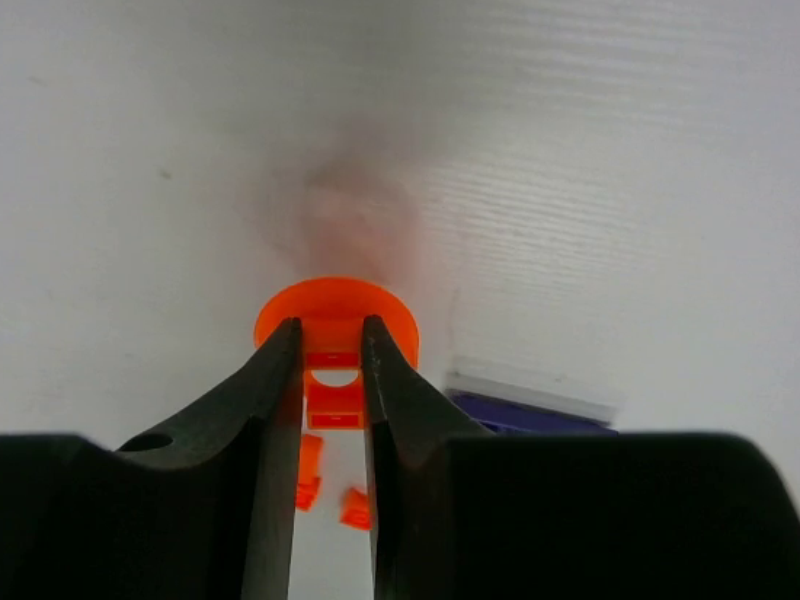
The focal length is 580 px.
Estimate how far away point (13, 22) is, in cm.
16.5
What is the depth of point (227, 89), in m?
0.17
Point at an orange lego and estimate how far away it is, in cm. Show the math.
Pixel: (357, 513)
Opposite edges: (355, 488), (355, 527)
Size in pixels = 527 - 488 = 39 px
Physical size ~ 1.8 cm
Depth = focal length * physical size / size in pixels = 580 * 1.8 / 39 = 26.8 cm
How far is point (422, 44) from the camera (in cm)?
15.1
